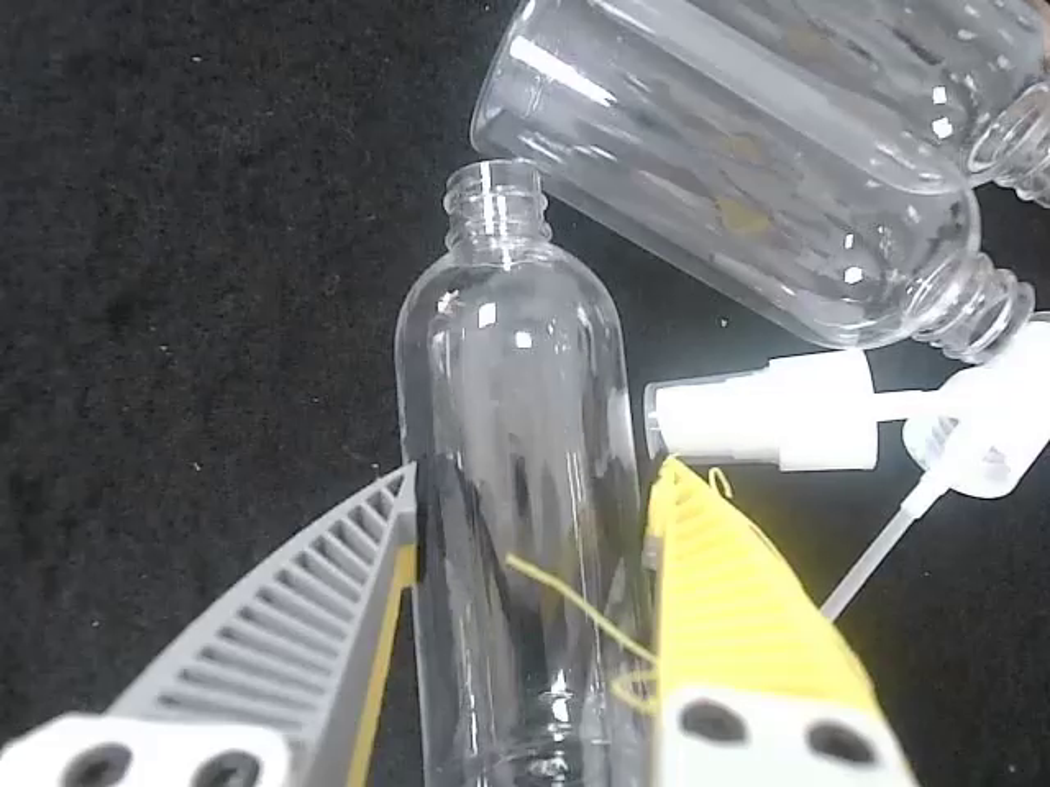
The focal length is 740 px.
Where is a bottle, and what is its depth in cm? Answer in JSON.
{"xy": [826, 238], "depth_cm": 14.5}
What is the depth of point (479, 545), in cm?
12.3
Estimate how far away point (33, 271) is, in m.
0.158
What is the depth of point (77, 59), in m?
0.166
